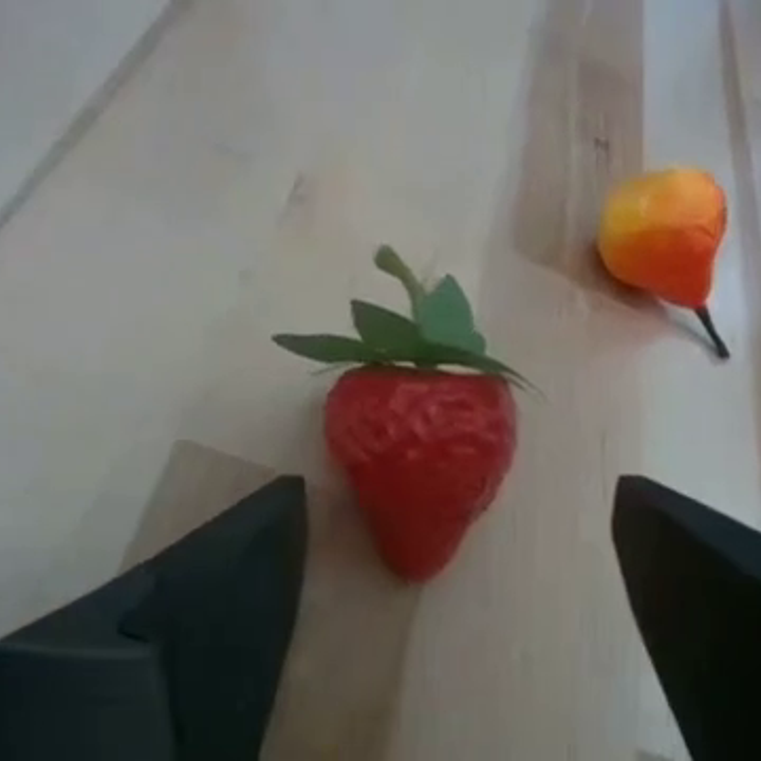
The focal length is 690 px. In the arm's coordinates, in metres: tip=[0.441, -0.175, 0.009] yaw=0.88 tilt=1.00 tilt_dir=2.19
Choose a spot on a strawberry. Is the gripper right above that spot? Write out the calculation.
Strawberry: at (423, 466)
Spot straight below the gripper: (473, 506)
Gap right in the image ≈ -0.013 m
Gap up in the image ≈ 0.001 m
Image right, in the arm's axes = (cos(yaw), sin(yaw)) = (cos(0.88), sin(0.88)) = (0.637, 0.771)
Image up, in the arm's axes = (-sin(yaw), cos(yaw)) = (-0.771, 0.637)
Move = gap right × image right + gap up × image up = -0.013 × (0.637, 0.771) + 0.001 × (-0.771, 0.637) = (-0.009, -0.009) m
New position = tip + move = (0.441, -0.175) + (-0.009, -0.009) = (0.432, -0.184) m
Distance to move = √((-0.009)² + (-0.009)²) = 0.013 m
Lined up (within 0.02 m)? 0.013 < 0.02, so yes
